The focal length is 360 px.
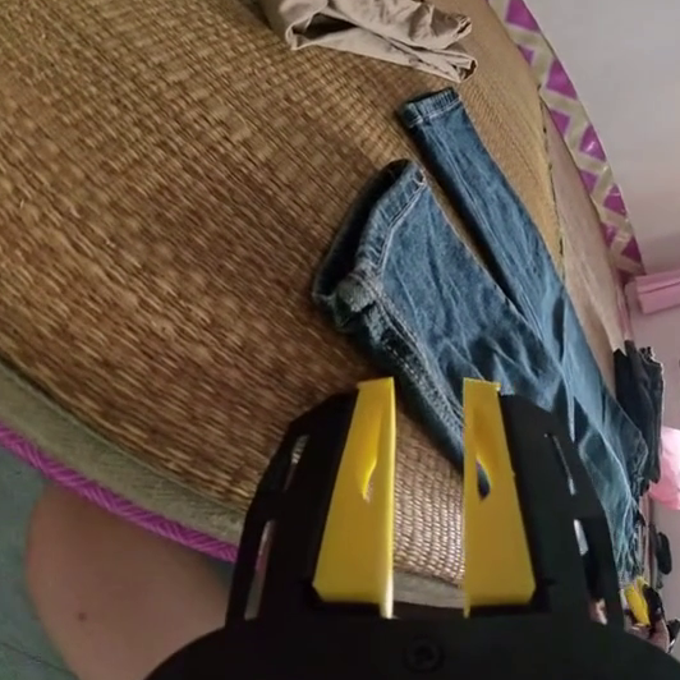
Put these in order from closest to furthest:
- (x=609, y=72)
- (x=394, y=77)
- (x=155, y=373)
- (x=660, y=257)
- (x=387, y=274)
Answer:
1. (x=155, y=373)
2. (x=387, y=274)
3. (x=394, y=77)
4. (x=609, y=72)
5. (x=660, y=257)

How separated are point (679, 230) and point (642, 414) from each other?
1.806 m

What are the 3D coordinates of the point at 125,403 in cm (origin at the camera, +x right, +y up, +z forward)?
(-7.6, -2.0, 11.6)

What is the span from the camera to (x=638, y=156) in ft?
4.677

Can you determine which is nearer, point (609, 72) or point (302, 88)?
point (302, 88)

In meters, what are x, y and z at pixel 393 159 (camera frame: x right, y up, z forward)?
(0.036, 0.147, 0.272)

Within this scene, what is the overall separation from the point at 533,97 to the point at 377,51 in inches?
50.49

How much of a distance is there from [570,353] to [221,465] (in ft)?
1.884

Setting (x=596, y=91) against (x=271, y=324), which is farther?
(x=596, y=91)

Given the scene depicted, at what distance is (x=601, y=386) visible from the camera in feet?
2.124

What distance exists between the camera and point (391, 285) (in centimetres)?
20.0

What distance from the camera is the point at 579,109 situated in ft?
4.636

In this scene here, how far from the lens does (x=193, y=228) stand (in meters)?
0.150

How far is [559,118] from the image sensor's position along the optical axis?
1.492 metres

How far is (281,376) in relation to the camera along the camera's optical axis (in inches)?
6.31

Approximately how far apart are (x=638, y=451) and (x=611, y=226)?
1772mm

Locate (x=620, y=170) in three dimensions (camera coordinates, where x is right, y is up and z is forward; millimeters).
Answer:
(1559, 1062, 1542)

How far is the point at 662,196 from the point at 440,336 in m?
2.395

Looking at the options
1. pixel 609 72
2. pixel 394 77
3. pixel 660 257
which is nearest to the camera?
pixel 394 77

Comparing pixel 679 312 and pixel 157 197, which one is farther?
pixel 679 312

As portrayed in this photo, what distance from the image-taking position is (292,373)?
16.4 cm

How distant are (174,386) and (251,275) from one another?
61 millimetres

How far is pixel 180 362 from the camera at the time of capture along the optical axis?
133mm
